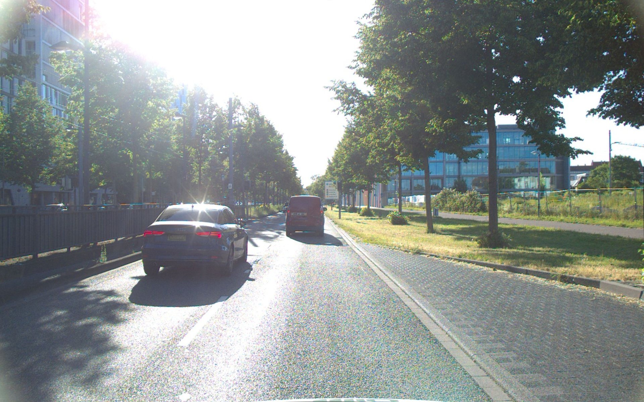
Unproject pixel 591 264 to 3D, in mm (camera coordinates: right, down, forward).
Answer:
(5412, 1303, 11100)

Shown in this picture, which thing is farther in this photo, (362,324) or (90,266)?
(90,266)

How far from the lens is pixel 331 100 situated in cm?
2875

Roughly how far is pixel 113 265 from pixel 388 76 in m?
11.0

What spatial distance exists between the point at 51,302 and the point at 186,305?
2.03 metres

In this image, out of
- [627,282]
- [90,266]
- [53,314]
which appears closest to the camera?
[53,314]

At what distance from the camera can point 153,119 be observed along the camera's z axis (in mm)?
18186

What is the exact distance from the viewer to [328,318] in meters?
7.25

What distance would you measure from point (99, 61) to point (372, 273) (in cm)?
1056

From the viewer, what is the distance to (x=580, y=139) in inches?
707

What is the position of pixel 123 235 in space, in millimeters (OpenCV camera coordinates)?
(-5545, 968, 14771)

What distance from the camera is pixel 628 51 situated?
29.3 ft

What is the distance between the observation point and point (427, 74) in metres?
17.1

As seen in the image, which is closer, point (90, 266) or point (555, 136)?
point (90, 266)

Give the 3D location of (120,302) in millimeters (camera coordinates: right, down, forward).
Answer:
(-3210, 1543, 8397)

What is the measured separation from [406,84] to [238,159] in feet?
105

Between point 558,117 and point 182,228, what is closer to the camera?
point 182,228

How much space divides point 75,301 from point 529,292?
23.4ft

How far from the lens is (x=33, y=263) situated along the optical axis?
32.6ft

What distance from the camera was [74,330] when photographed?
21.3 ft

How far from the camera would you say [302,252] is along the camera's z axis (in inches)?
682

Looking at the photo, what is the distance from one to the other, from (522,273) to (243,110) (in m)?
39.0

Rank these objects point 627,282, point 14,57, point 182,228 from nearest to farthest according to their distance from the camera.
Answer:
1. point 14,57
2. point 627,282
3. point 182,228
